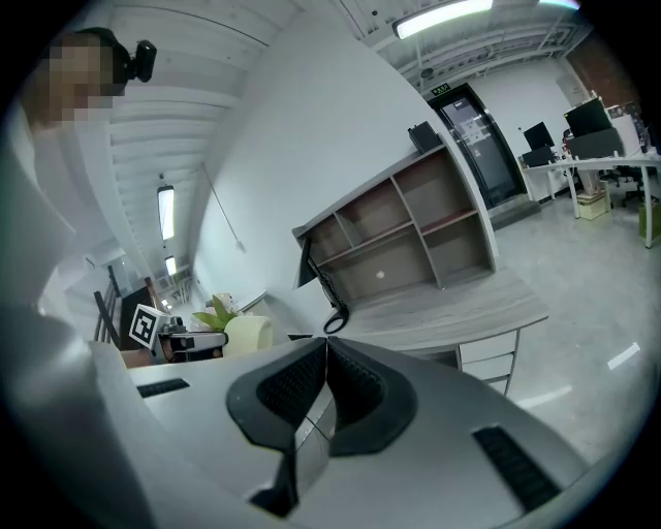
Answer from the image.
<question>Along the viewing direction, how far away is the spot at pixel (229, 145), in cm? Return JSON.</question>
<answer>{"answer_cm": 117.8}</answer>
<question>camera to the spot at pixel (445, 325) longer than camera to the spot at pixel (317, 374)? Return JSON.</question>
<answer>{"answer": true}</answer>
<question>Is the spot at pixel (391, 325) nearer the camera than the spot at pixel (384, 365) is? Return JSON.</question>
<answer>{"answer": false}</answer>
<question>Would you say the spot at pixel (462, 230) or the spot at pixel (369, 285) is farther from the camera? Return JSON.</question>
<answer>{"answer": "spot at pixel (369, 285)"}</answer>
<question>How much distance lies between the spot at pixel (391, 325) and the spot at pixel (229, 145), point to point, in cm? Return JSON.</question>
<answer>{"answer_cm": 199.5}</answer>
